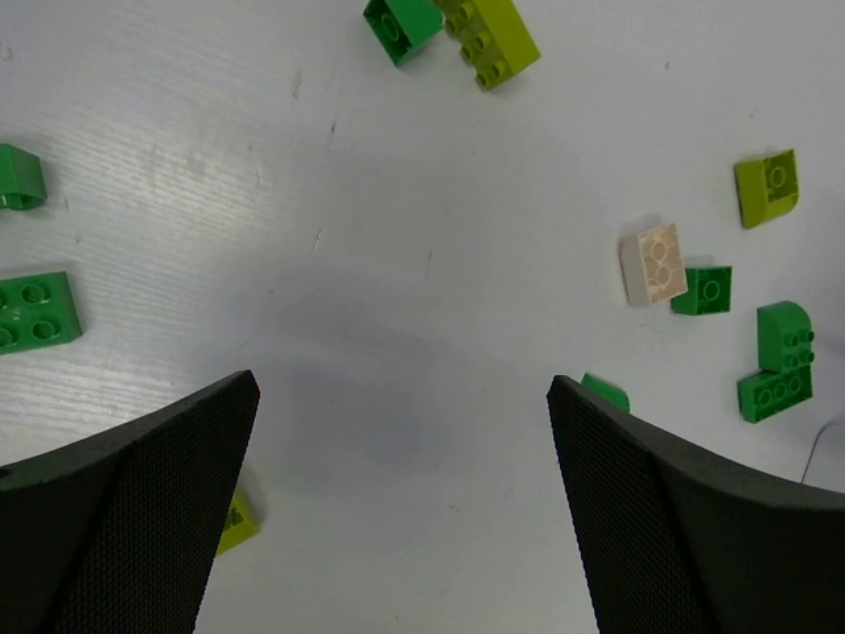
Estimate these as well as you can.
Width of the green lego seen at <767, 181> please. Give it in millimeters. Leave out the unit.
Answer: 41
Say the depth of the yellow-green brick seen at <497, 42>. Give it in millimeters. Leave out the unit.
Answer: 257
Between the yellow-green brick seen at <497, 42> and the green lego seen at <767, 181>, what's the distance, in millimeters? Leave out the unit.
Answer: 222
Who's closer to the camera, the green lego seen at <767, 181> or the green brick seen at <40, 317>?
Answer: green brick
